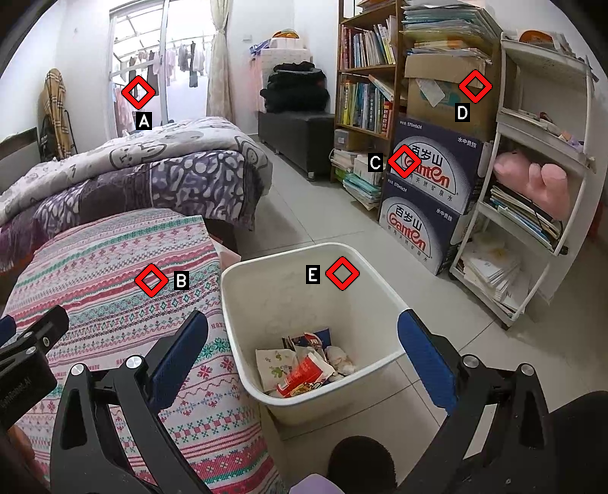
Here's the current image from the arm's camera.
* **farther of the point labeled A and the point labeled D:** point labeled A
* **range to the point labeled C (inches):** 30.0
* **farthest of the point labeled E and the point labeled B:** point labeled E
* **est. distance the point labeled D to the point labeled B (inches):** 33.4
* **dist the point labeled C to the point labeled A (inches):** 145.9
